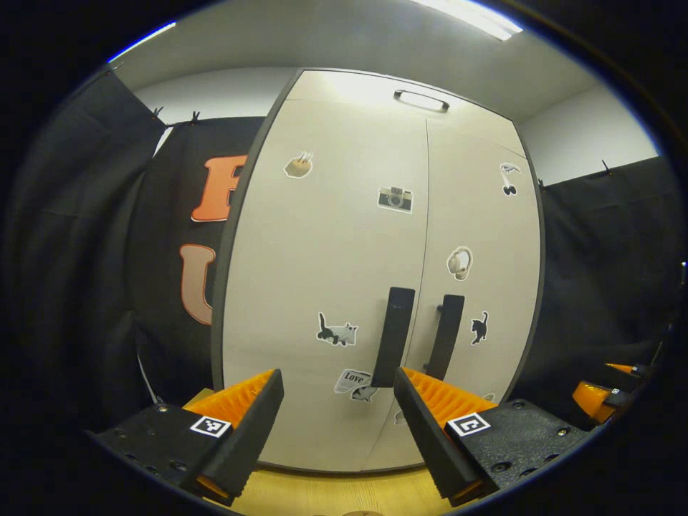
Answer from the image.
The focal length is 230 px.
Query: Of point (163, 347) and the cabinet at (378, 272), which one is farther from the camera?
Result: point (163, 347)
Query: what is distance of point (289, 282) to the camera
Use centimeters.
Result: 27.3 cm
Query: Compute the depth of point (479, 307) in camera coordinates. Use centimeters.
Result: 29.8 cm
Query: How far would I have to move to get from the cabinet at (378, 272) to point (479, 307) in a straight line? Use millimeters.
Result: 175 mm
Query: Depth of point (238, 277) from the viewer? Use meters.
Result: 0.266 m
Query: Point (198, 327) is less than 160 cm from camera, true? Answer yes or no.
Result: yes
